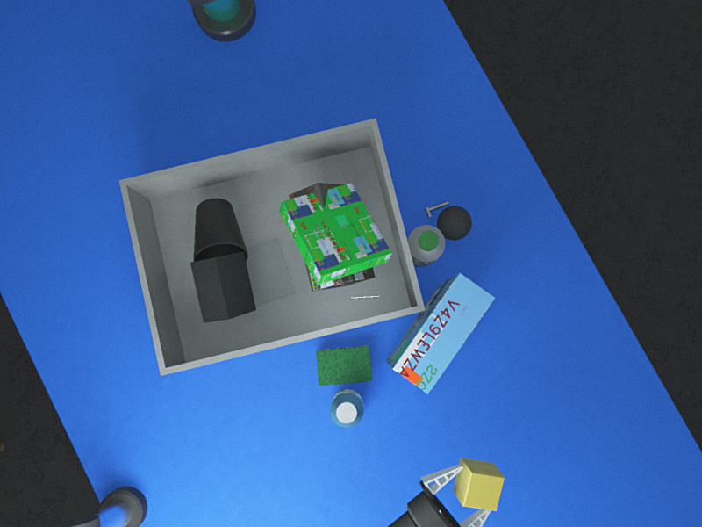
Could you estimate how far the ball at (454, 222) is from the camera (m)? Tell me briefly.
Answer:
Around 1.055 m.
The box at (440, 331) is how far from the camera (m)? Tell me briefly.
Answer:
Estimated at 0.879 m.
What's the camera's distance to the bottle at (347, 408) (m)? Tell me briefly.
Answer:
About 0.978 m from the camera.
How far away from the viewer does the spot at (99, 194) sit (m)? Answer in a sentence.
Answer:
The camera is 1.123 m from the spot at (99, 194).
What's the distance to the spot at (50, 498) from the camera position (m)? Answer in a sentence.
Answer:
The depth is 1.979 m.
please estimate depth for the spot at (62, 384)
In m, please. Tell me briefly.
Answer:
Roughly 1.091 m from the viewpoint.
